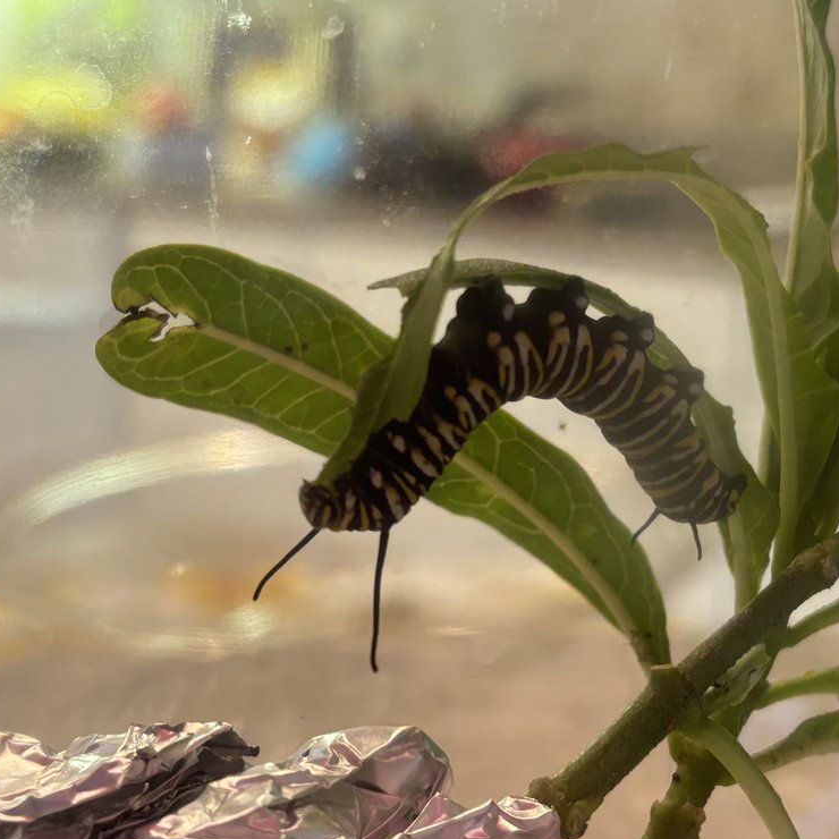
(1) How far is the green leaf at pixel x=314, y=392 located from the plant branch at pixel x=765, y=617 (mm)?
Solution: About 36 mm
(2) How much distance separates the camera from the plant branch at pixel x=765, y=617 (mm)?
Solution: About 94 mm
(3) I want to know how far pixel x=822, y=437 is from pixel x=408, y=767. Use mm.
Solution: About 36 mm
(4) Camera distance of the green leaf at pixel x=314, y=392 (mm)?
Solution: About 99 mm
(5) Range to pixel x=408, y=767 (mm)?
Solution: About 92 mm
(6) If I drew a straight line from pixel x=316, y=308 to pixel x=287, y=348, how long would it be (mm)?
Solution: About 4 mm
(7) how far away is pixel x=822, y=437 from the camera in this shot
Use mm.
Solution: About 96 mm
